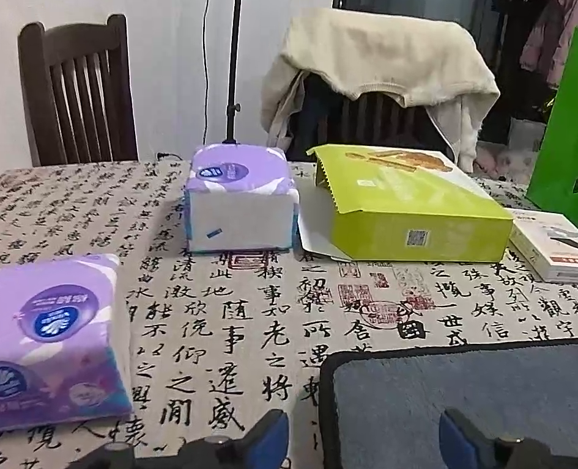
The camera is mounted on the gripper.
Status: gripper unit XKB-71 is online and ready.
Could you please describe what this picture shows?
A table with a cloth covered in Chinese calligraphy holds two purple and white packages, some boxes and a dark grey mat, with wooden chairs behind it and dark gripper tips at the bottom edge.

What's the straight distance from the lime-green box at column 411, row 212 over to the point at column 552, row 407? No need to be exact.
212 millimeters.

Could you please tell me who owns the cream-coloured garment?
I'm sorry, but the photo doesn't show who owns it.

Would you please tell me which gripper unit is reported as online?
Unit XKB-71.

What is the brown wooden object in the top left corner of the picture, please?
A slatted-back chair.

